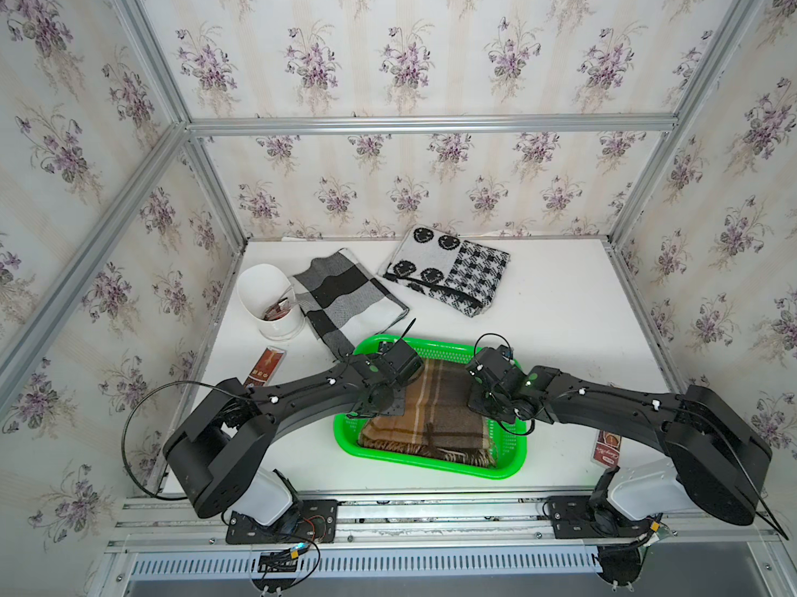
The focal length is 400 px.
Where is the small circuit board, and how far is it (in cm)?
(276, 559), 72.1 cm
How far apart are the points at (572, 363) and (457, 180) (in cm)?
57.9
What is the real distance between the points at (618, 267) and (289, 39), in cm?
106.8
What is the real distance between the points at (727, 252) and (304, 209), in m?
1.075
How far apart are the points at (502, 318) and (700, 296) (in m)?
0.461
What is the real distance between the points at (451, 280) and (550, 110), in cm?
49.3
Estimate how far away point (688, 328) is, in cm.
97.3
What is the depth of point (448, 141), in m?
1.037
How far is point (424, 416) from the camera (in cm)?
84.0
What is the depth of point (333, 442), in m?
0.763
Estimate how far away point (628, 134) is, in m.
1.019
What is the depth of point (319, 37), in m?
0.846
